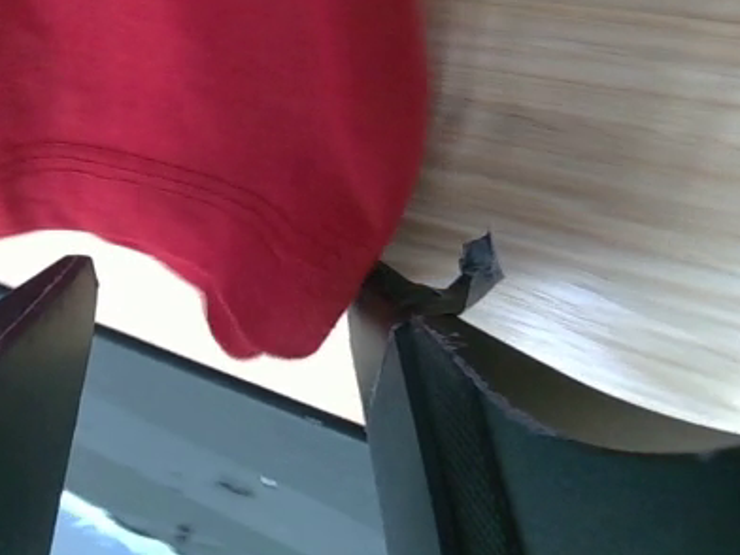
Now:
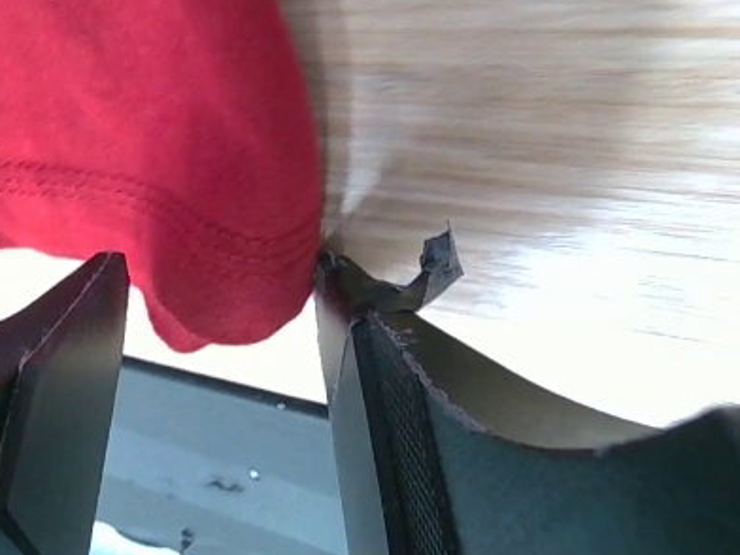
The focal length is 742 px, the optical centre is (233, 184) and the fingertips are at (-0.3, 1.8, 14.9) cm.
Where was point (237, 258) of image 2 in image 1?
[321, 272]
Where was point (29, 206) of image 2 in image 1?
[100, 190]
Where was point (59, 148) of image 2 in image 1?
[147, 137]
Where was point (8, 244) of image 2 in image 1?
[70, 225]
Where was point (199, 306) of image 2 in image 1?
[267, 313]
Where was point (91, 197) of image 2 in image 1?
[170, 190]
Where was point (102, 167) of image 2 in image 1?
[190, 161]
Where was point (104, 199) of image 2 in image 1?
[184, 193]
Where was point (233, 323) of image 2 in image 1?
[297, 333]
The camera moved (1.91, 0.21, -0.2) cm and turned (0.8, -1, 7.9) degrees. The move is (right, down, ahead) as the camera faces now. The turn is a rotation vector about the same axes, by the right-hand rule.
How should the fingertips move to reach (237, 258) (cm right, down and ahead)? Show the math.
In image 1: (321, 272)
Lens distortion: small
Without the rotation = (321, 272) rotated by (-0.8, 1, -7.9) degrees = (346, 269)
Disparity in x = 346 − 237 = 109 px
Pixels from centre = 346 − 233 = 113 px
Depth = (focal length × move right − pixels from centre × move ahead) / disparity = (742 × 1.91 − 113 × (-0.2)) / 109 = (1417.22 − (-22.6)) / 109 = 1439.82 / 109 = 13.2 cm
Right of the camera = (x − centre x) × depth / focal length = (237 − 233) × 13.2 / 742 = 0.1 cm
Down from the camera = (y − centre y) × depth / focal length = (258 − 184) × 13.2 / 742 = 1.3 cm
From the fingertips = (right, down, depth) − fingertips = (0.1, 1.3, 13.2) − (-0.3, 1.8, 14.9) = (0.4, -0.5, -1.7) cm
Between the fingers? maybe
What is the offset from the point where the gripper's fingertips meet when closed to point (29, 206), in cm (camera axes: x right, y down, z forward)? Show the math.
In image 1: (100, 190)
Lens distortion: small
Without the rotation = (100, 190) rotated by (-0.8, 1, -7.9) degrees = (116, 218)
Disparity in x = 116 − 29 = 87 px
Pixels from centre = 116 − 233 = -117 px
Depth = (focal length × move right − pixels from centre × move ahead) / disparity = (742 × 1.91 − (-117) × (-0.2)) / 87 = (1417.22 − 23.4) / 87 = 1393.82 / 87 = 16.0 cm
Right of the camera = (x − centre x) × depth / focal length = (29 − 233) × 16.0 / 742 = -4.4 cm
Down from the camera = (y − centre y) × depth / focal length = (206 − 184) × 16.0 / 742 = 0.5 cm
From the fingertips = (right, down, depth) − fingertips = (-4.4, 0.5, 16.0) − (-0.3, 1.8, 14.9) = (-4.1, -1.3, 1.1) cm
Between the fingers? no
